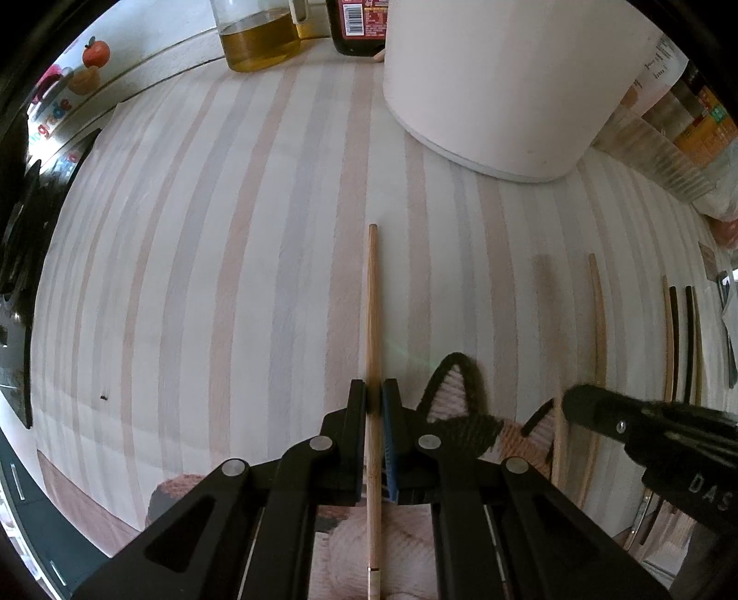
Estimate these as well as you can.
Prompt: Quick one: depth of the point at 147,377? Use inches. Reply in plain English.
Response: In this image, the depth of the point at 147,377 is roughly 5 in.

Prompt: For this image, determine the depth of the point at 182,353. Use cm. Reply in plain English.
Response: The camera sees the point at 182,353 at a depth of 13 cm.

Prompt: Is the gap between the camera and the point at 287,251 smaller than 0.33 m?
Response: yep

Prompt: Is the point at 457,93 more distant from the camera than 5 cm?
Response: yep

